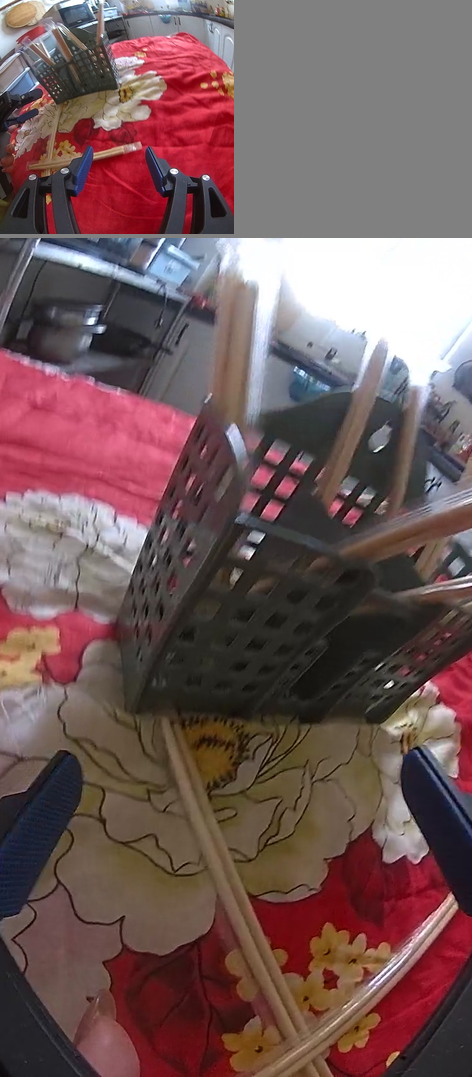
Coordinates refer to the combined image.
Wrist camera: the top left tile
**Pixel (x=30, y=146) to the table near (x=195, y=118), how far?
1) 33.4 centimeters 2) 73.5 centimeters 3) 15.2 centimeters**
1

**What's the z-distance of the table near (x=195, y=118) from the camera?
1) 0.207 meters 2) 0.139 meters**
2

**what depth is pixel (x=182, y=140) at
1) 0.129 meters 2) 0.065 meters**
1

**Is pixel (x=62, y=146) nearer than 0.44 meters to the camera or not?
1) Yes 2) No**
1

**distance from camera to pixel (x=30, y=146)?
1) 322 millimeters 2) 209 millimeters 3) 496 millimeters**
2

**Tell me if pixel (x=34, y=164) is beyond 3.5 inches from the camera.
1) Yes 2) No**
1

